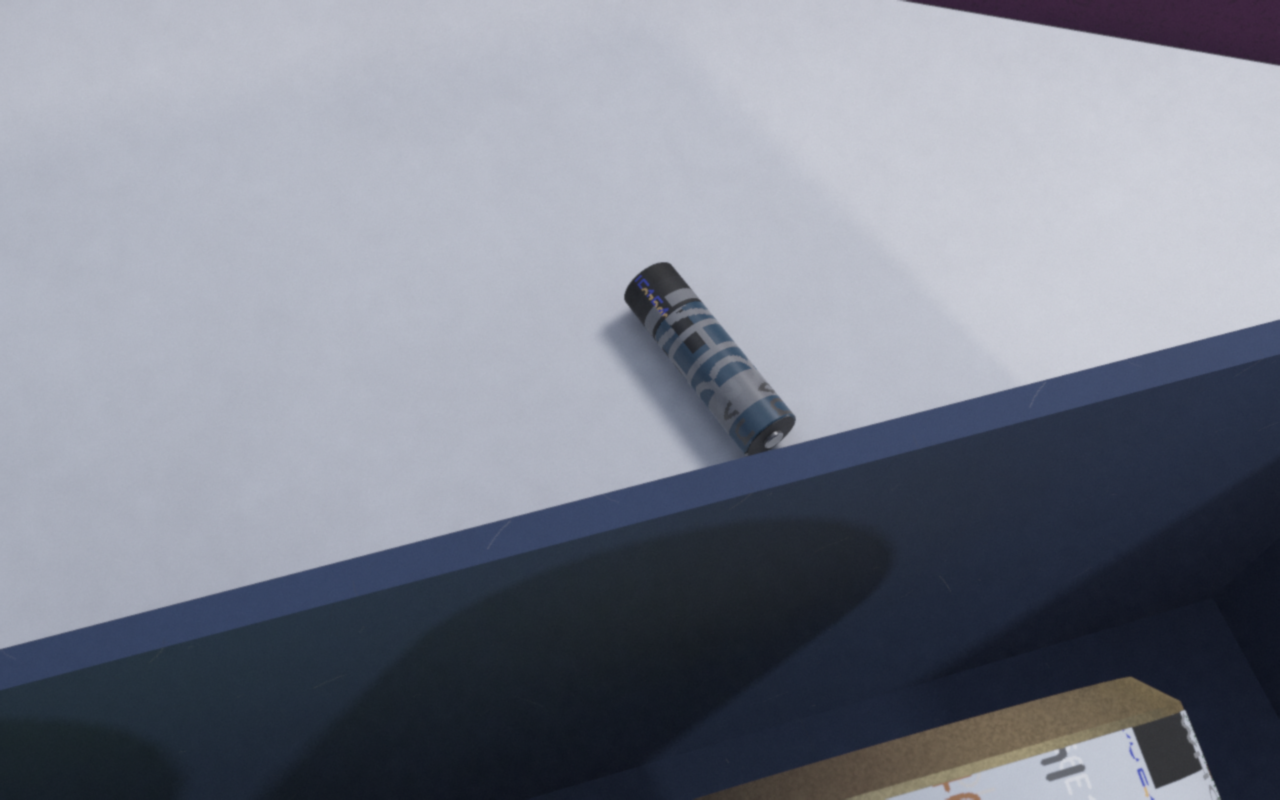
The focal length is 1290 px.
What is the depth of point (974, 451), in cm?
16.6
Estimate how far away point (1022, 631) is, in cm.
25.3
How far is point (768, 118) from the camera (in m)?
0.346
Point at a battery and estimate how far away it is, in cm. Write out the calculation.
Position in the image: (709, 359)
Edges: (684, 377), (731, 339)
Size in pixels = sqrt((731 - 684)**2 + (377 - 339)**2) = 60 px
True size ~ 1.4 cm
Depth = focal length * true size / size in pixels = 1290 * 1.4 / 60 = 30.1 cm
